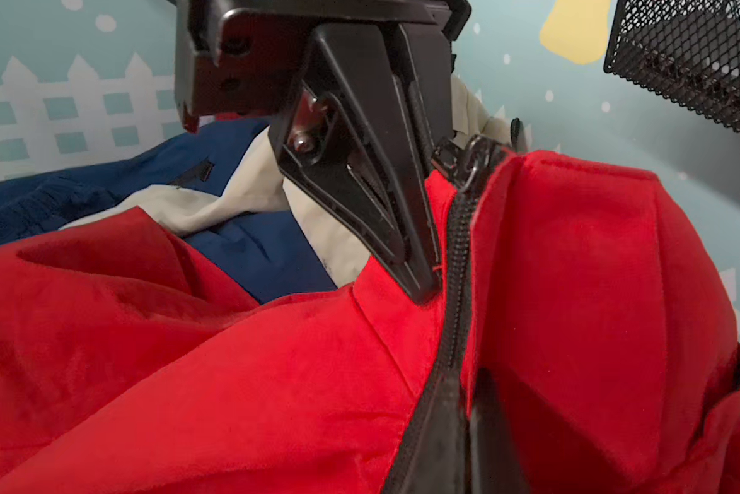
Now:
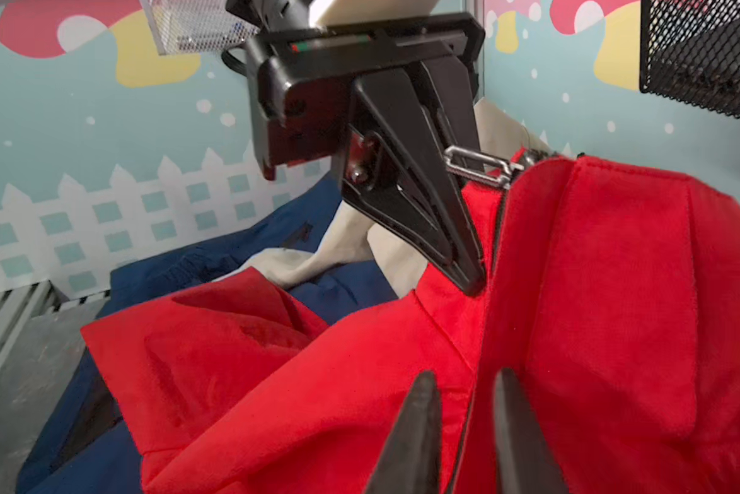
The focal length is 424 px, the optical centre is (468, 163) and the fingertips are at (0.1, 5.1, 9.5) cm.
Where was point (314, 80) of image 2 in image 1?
[264, 14]
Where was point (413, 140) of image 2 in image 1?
[378, 113]
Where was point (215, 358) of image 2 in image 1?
[79, 331]
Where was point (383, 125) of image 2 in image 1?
[344, 88]
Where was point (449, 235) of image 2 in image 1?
[403, 231]
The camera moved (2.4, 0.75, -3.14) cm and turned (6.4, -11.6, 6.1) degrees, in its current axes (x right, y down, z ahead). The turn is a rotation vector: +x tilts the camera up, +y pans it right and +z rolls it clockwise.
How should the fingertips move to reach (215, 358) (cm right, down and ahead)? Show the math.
Same point in image 1: (79, 331)
Lens distortion: small, but non-square pixels can throw off triangulation
Estimated depth ≈ 27.7 cm
Right of the camera ≈ -16.5 cm
Down from the camera ≈ 11.9 cm
Offset = (right, down, depth) - fingertips = (-16.5, 11.9, 27.7) - (0.1, 5.1, 9.5) = (-16.6, 6.8, 18.2) cm
Is that point where the fingertips would close? no
